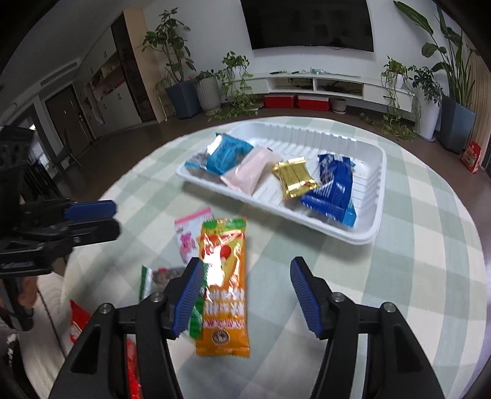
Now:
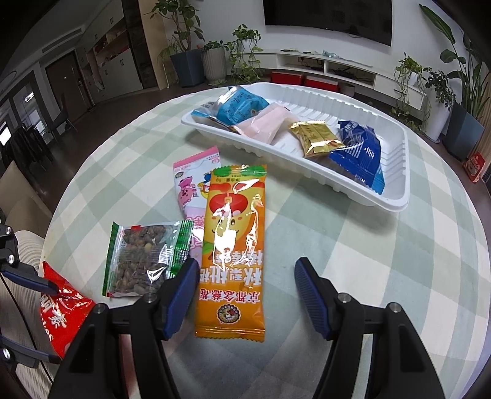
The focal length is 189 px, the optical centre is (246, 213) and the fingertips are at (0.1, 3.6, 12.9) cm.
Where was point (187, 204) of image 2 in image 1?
[187, 254]
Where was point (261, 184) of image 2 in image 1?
[241, 235]
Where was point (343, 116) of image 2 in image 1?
[324, 147]
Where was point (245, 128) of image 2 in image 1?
[230, 178]
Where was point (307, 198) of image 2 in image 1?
[286, 238]
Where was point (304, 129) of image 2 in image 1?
[283, 171]
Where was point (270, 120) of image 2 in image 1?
[253, 167]
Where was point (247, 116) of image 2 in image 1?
[233, 163]
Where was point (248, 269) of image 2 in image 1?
[233, 303]
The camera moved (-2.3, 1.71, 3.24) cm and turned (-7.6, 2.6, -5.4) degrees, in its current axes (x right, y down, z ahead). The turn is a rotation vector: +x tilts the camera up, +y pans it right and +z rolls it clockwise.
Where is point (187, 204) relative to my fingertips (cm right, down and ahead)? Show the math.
Match in image 1: (187, 254)
Lens distortion: too large to triangulate
Estimated depth ≈ 15.1 cm
Right of the camera ≈ -4.9 cm
Down from the camera ≈ -0.7 cm
From the fingertips = (right, down, depth) - fingertips = (-4.9, -0.7, 15.1) - (0.1, 3.6, 12.9) = (-5.0, -4.3, 2.2) cm
If I closed now, would that point be between the fingertips? no
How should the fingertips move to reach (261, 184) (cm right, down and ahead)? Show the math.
Match in image 1: (241, 235)
Lens distortion: small
With the camera's turn undone = (241, 235) rotated by (7.6, -2.6, 5.4) degrees = (232, 209)
Disparity in x = 232 - 261 = -29 px
Pixels from centre = 232 - 246 = -14 px
Depth = (focal length × move right - pixels from centre × move ahead) / disparity = (189 × (-2.3) - (-14) × 3.24) / (-29) = (-434.7 - (-45.36)) / (-29) = -389.34 / (-29) = 13.4 cm
Right of the camera = (x - centre x) × depth / focal length = (261 - 246) × 13.4 / 189 = 1.1 cm
Down from the camera = (y - centre y) × depth / focal length = (184 - 213) × 13.4 / 189 = -2.1 cm
From the fingertips = (right, down, depth) - fingertips = (1.1, -2.1, 13.4) - (0.1, 3.6, 12.9) = (1.0, -5.7, 0.5) cm
If I closed now, would that point be between the fingertips? no
